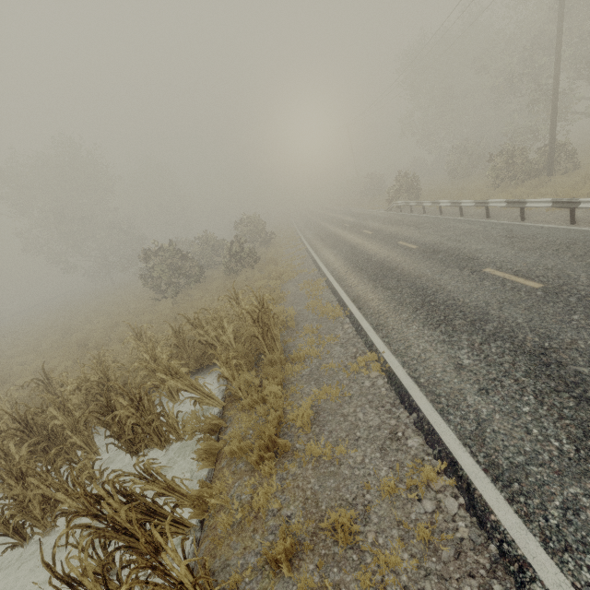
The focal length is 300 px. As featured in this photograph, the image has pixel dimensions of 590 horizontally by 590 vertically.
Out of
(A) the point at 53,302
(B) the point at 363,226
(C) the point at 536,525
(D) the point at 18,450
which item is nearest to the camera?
(C) the point at 536,525

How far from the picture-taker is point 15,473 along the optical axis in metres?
5.04

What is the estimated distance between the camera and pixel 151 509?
4.14 meters

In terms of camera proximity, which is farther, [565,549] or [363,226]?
[363,226]

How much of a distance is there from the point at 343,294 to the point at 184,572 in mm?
8099

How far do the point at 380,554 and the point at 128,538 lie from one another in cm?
319

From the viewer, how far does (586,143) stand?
80.5 feet

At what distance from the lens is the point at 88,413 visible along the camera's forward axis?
5.59 m

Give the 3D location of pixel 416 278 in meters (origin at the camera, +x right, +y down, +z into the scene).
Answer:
(3.67, -0.49, 8.94)

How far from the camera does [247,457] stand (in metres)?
4.86

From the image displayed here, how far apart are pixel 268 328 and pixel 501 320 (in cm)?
500

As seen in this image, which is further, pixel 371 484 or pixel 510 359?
pixel 510 359

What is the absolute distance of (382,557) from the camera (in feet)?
9.64

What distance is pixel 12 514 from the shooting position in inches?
189

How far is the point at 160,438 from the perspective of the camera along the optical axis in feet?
19.9

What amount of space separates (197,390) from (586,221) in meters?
12.9

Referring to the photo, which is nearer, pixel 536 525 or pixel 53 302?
pixel 536 525

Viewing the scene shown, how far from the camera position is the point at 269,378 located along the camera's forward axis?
20.7 ft

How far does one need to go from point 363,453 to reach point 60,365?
13.3 metres

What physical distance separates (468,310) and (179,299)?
621 inches

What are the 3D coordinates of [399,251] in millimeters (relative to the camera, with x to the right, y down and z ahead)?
(4323, -1809, 12188)

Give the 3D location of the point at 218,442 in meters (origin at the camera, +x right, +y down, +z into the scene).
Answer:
(-1.44, 2.76, 5.51)

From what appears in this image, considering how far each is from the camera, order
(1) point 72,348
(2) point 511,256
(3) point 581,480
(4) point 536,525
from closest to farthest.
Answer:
1. (4) point 536,525
2. (3) point 581,480
3. (2) point 511,256
4. (1) point 72,348
